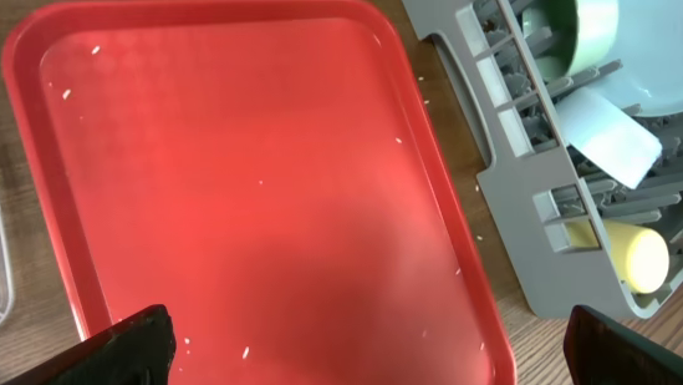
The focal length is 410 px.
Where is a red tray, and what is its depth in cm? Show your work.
Pixel: (249, 199)
Endpoints: (43, 205), (457, 201)
Size in the image = sqrt((457 - 43)^2 + (205 - 201)^2) = 414 px
Physical size: about 30.7 cm
Depth = focal length * physical size / size in the image = 410 * 30.7 / 414 = 30.4 cm
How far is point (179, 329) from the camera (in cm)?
26.0
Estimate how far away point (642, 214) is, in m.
0.407
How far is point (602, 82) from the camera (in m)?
0.471
